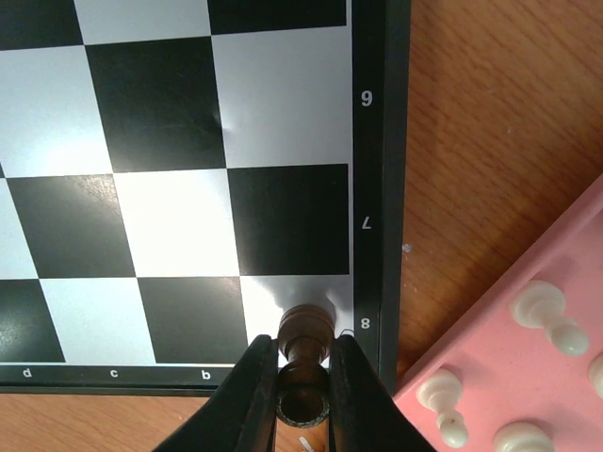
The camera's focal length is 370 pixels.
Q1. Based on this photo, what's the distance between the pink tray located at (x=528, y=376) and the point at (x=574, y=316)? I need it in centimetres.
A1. 2.6

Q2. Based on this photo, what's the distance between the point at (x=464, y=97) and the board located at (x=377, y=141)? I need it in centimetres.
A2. 3.1

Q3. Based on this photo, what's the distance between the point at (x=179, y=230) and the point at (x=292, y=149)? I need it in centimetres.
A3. 3.9

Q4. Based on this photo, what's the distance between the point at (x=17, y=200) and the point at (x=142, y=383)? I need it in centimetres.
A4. 7.0

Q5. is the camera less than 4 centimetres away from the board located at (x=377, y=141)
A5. Nope.

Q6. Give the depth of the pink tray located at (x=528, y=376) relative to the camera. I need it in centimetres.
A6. 12.6

